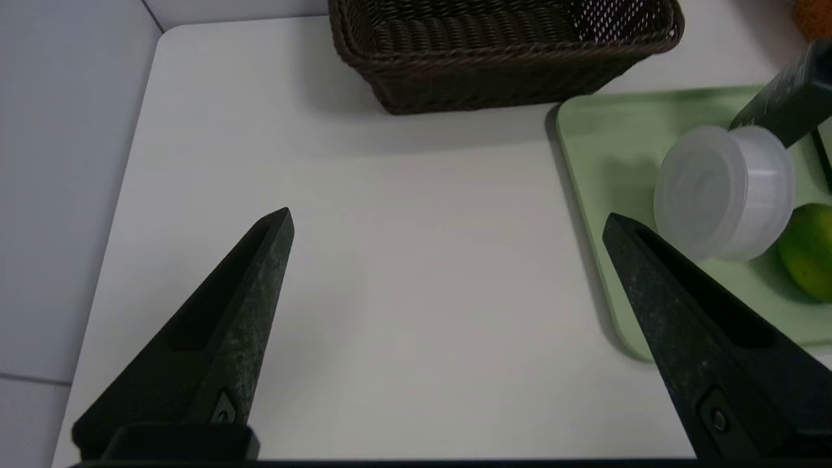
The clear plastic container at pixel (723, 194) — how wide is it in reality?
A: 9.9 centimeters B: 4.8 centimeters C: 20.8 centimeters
A: 9.9 centimeters
